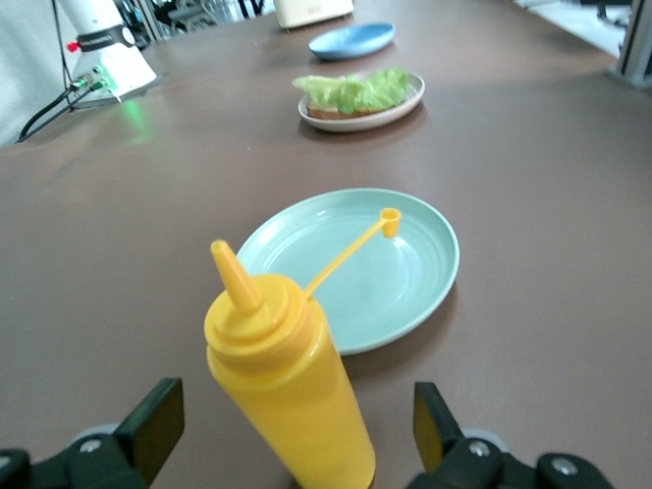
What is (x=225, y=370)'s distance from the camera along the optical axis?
13.5 cm

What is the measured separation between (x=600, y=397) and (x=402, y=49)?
788 millimetres

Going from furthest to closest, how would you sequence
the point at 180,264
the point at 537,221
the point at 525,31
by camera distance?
1. the point at 525,31
2. the point at 180,264
3. the point at 537,221

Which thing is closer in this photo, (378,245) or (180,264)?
(378,245)

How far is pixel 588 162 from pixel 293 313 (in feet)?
1.342

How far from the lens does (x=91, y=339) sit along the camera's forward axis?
362 mm

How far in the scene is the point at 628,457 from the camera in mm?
208

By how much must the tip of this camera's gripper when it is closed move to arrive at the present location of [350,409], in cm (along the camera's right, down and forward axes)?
(2.1, 1.5, 1.6)

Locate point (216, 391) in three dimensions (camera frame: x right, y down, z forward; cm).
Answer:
(-8.4, 10.8, 29.3)

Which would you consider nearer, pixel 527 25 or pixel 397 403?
pixel 397 403

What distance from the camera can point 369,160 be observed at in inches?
19.89

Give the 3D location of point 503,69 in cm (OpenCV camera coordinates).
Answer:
(28.7, -29.0, 64.1)

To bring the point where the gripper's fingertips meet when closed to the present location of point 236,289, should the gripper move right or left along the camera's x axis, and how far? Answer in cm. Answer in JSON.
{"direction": "left", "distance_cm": 1.9}

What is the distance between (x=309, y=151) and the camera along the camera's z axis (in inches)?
22.07

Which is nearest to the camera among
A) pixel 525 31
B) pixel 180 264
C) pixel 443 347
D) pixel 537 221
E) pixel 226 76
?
pixel 443 347

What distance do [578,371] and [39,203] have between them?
0.731 metres

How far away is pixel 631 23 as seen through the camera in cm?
50.7

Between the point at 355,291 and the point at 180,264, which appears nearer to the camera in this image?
the point at 355,291

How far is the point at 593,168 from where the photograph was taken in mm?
400

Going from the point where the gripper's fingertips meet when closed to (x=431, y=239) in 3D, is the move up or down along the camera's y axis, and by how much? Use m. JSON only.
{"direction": "up", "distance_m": 0.065}

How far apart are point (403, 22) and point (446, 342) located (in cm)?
97.2

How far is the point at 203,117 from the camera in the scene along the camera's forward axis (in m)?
0.764

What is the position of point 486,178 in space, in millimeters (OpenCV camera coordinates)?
(170, -73, 424)

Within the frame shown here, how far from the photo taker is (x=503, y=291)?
0.306 meters

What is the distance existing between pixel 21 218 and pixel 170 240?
306mm

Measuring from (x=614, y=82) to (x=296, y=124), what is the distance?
1.493ft

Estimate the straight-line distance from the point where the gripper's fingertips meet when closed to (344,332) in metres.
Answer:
0.137
